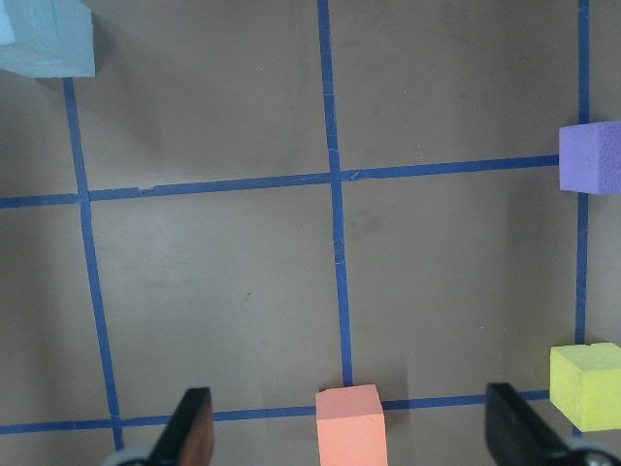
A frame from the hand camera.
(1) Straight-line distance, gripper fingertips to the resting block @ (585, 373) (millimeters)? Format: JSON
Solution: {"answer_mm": 342}
